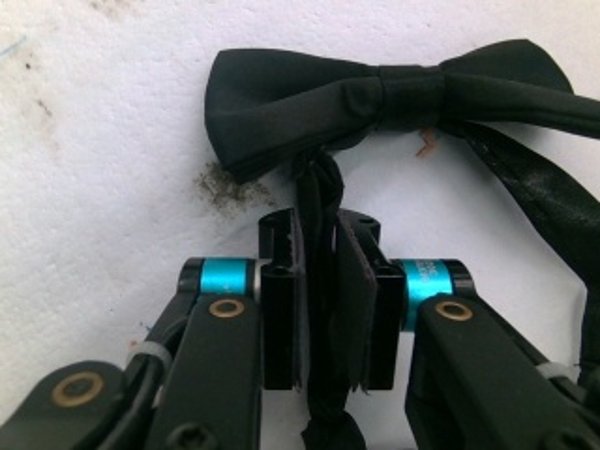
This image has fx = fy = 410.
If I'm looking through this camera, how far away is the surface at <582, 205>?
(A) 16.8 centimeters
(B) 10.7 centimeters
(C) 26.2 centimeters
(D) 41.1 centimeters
(B)
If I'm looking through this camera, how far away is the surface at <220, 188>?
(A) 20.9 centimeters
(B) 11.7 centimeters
(B)
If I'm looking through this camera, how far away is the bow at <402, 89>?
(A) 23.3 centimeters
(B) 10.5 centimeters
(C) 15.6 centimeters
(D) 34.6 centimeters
(B)
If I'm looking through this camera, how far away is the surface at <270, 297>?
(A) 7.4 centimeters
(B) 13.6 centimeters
(A)
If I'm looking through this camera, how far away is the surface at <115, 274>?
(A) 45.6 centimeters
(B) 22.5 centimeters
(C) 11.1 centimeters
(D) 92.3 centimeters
(C)
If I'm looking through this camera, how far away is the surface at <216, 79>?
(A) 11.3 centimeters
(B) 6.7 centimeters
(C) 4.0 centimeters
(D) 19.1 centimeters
(A)
